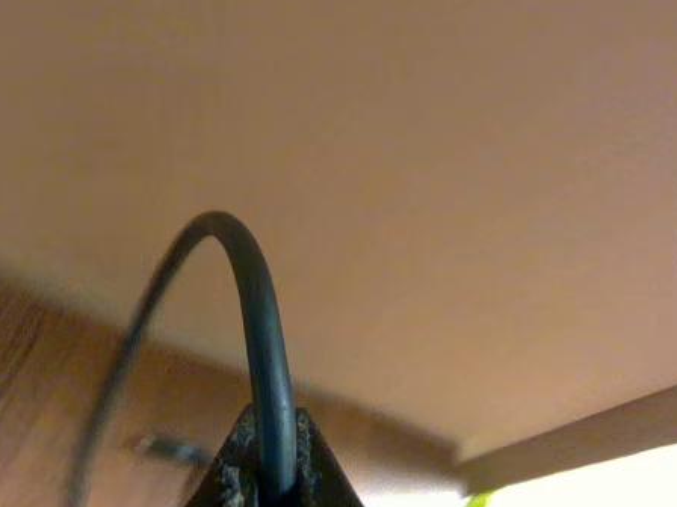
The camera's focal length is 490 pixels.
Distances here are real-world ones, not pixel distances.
dist pixel (94, 479) to pixel (587, 335)?
=> Roughly 348 mm.
What's the z-distance of pixel (204, 314) from the camera?
=> Roughly 389 mm.
Is the distance from the camera to pixel (239, 44) smaller than the distance from the camera to pixel (587, 335)? (Y/N)
=> Y.
Depth check: which is nearer the camera, pixel (8, 23) or pixel (658, 358)?
=> Pixel (8, 23).
Depth reading at pixel (94, 479)?
=> Roughly 338 mm.
If I'm looking through this camera, how far away is pixel (82, 183)?
=> Roughly 291 mm.
